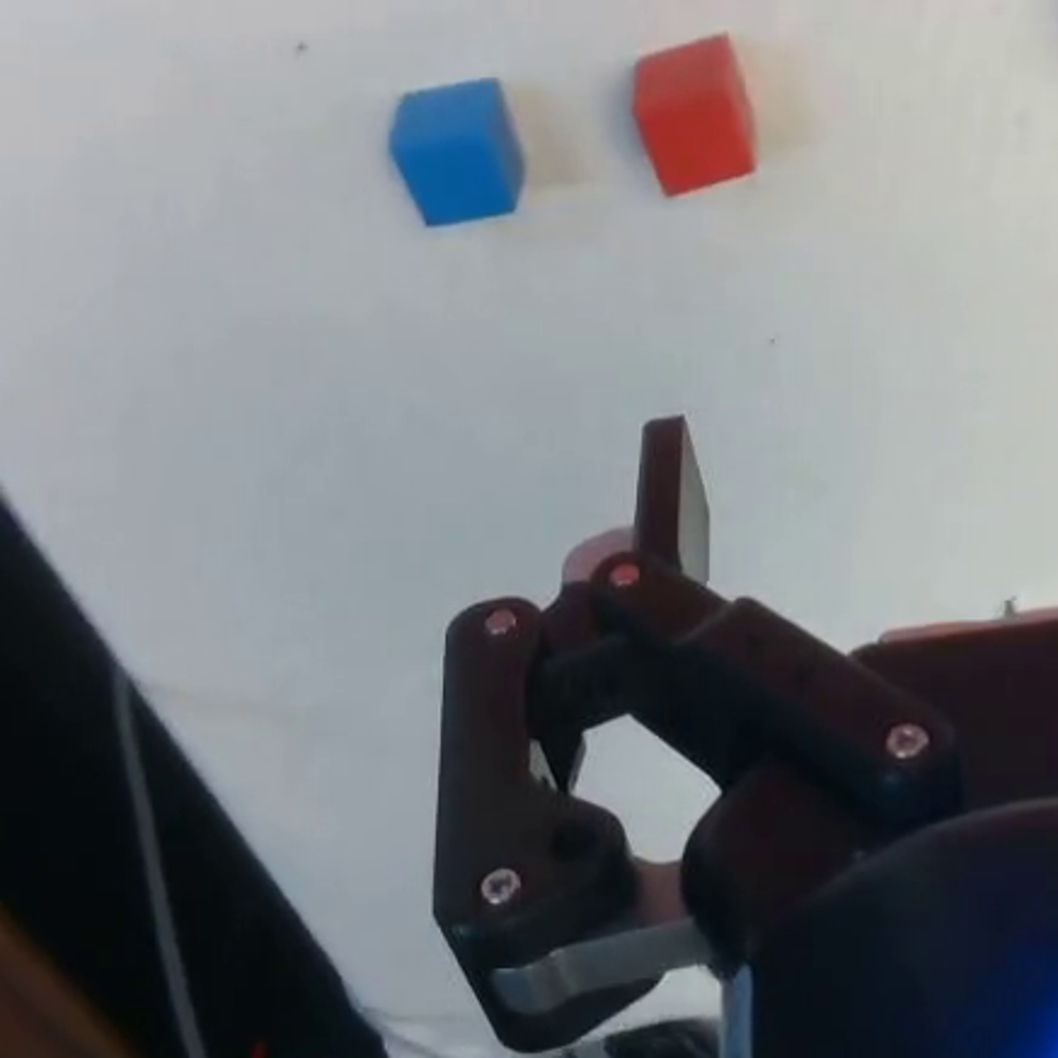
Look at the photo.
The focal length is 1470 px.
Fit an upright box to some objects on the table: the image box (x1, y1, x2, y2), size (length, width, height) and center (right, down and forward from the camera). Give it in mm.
1. red cube: [632, 34, 755, 196], [31, 31, 31], [51, -123, 435] mm
2. blue square object: [390, 77, 525, 228], [32, 30, 30], [-17, -114, 455] mm

